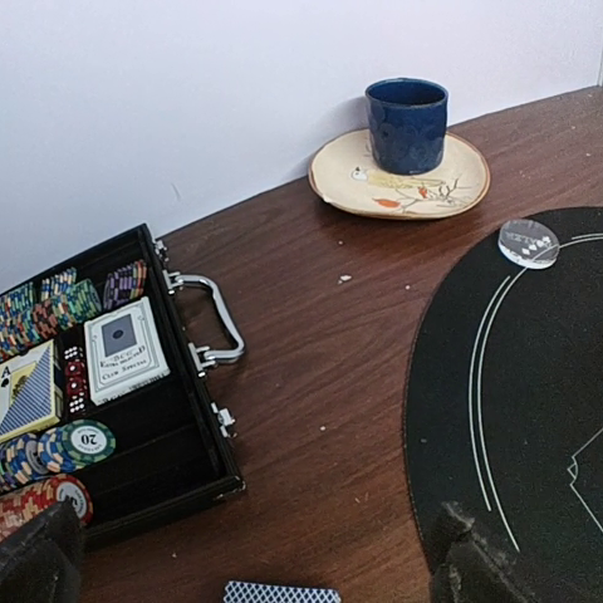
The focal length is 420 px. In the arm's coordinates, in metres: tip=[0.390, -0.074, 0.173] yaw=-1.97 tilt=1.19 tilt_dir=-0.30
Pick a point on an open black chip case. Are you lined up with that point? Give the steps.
Open black chip case: at (167, 440)
Going straight down, the gripper lands at: (318, 593)
Error right in the image ≈ -0.096 m
Error up in the image ≈ 0.105 m
Image right, in the arm's axes = (cos(yaw), sin(yaw)) = (cos(-1.97), sin(-1.97)) = (-0.389, -0.921)
Image up, in the arm's axes = (-sin(yaw), cos(yaw)) = (0.921, -0.389)
Move = error right · image right + error up · image up = -0.096 · (-0.389, -0.921) + 0.105 · (0.921, -0.389) = (0.134, 0.048) m
Target = tip + move = (0.390, -0.074) + (0.134, 0.048) = (0.524, -0.026) m
Length of the move = √(0.134² + 0.048²) = 0.142 m
Lined up (within 0.02 m)? 0.142 ≥ 0.02, so no
